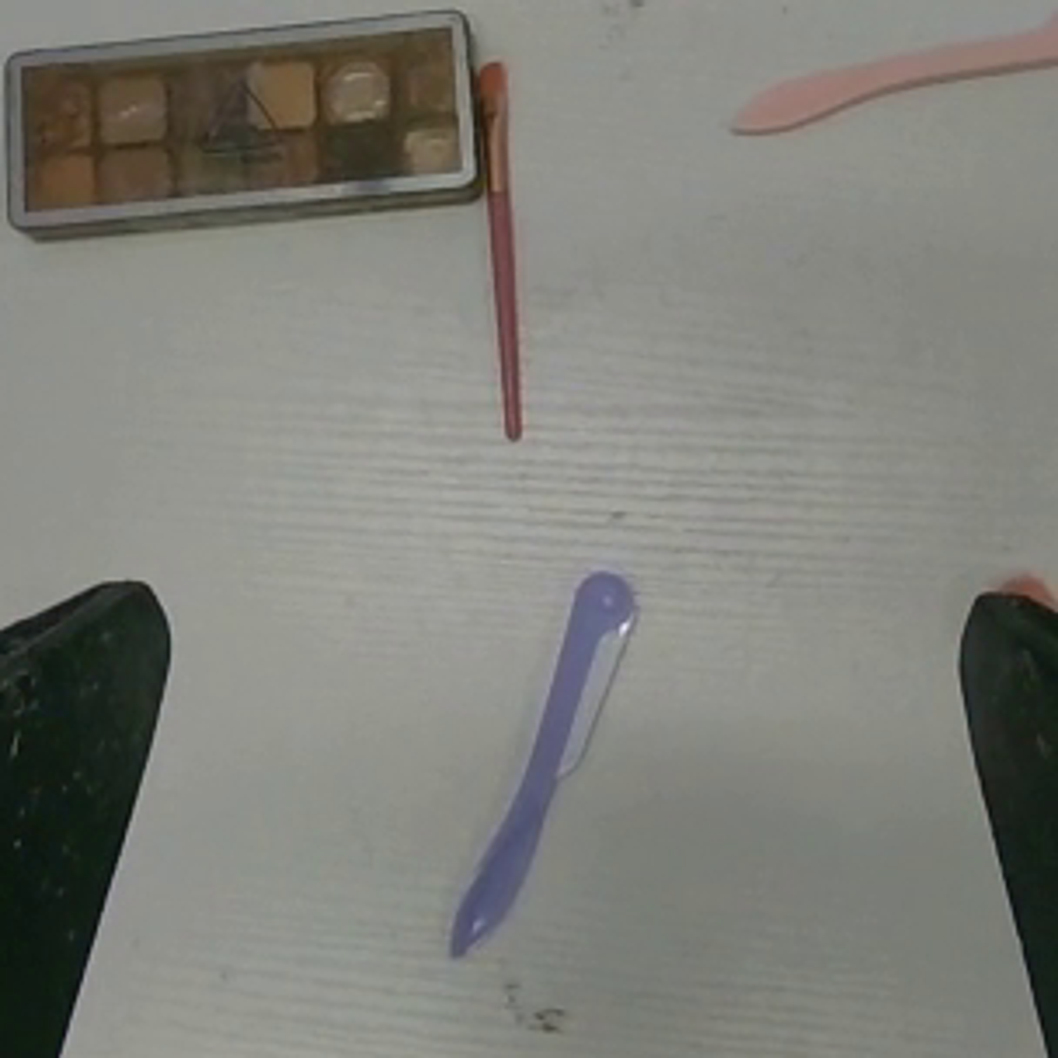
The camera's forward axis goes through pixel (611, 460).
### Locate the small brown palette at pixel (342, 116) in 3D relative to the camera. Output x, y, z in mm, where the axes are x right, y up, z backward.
(-73, 94, -370)

